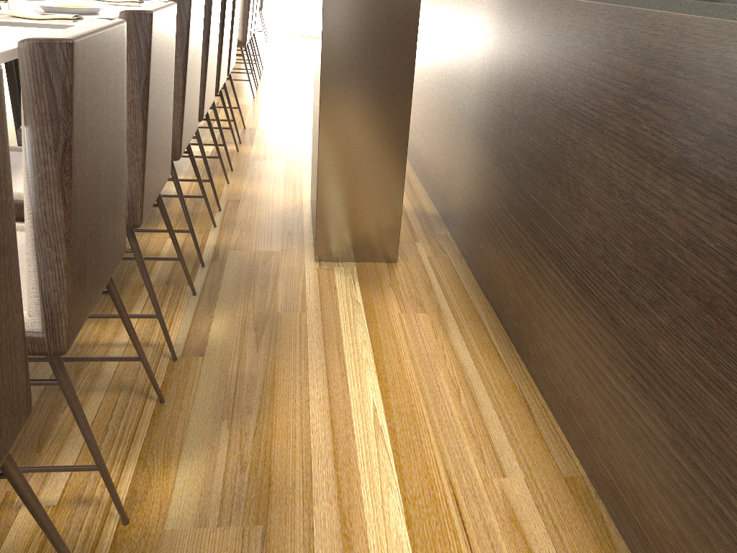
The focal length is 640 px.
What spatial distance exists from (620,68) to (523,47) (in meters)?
0.61

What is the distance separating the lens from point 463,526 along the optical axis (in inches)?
50.9

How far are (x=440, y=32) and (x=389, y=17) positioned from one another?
0.97 m

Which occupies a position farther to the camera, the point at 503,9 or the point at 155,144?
the point at 503,9

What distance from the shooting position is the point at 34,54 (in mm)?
894

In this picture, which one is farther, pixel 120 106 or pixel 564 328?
pixel 564 328

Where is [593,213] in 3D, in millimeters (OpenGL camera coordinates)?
(507, 82, -1437)

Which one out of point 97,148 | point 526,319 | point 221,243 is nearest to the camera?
point 97,148

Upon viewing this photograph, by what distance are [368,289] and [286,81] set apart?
417 cm

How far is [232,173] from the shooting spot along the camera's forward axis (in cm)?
330

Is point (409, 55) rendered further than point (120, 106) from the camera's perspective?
Yes

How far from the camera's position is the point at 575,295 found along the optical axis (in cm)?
152

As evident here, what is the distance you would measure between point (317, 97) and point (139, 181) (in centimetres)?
101

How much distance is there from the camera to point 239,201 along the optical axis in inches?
116

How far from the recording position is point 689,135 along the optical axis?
1.09 metres

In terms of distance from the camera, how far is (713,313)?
102 centimetres

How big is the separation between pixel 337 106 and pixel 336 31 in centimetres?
24

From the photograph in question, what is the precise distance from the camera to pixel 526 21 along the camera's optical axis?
187cm

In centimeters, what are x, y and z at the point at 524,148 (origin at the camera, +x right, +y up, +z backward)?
(46, 30, -187)

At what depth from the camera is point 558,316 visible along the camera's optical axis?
1.61 meters

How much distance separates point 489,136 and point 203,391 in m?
1.26

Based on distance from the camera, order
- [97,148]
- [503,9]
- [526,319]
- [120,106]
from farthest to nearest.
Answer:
1. [503,9]
2. [526,319]
3. [120,106]
4. [97,148]

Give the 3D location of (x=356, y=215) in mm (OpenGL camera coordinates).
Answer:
(-43, 125, -2334)
